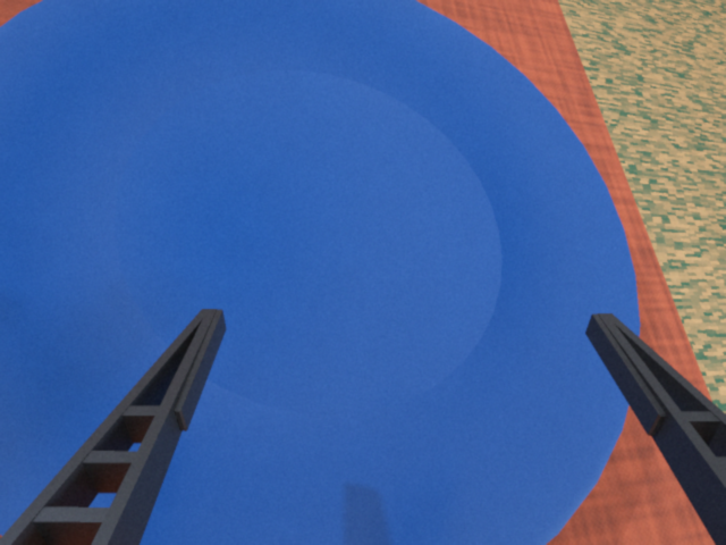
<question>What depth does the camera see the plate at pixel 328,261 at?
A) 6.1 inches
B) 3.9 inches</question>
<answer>A</answer>
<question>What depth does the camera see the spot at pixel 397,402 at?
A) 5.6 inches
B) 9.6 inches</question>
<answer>A</answer>
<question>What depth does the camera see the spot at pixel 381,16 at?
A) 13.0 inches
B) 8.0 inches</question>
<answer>B</answer>
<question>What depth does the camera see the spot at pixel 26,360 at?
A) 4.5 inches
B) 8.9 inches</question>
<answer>A</answer>
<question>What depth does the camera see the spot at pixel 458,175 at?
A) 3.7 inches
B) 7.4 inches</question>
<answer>B</answer>
